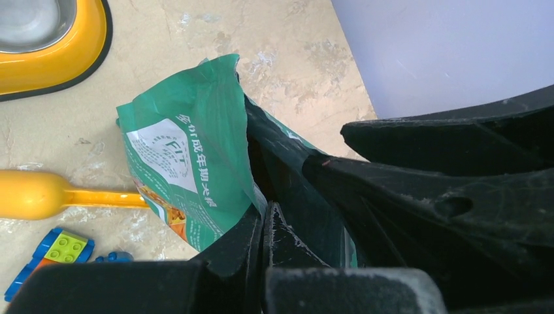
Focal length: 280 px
Tell me the distance from the viewpoint to the spot at (41, 36).
The distance from the camera to the spot at (41, 36) comes out to 34.9 centimetres.
What's the depth of the spot at (265, 239) in this frame?
From the lens, the spot at (265, 239) is about 9.4 centimetres away.
Are the camera and the spot at (48, 228) more than 54 centimetres apart? Yes or no?
No
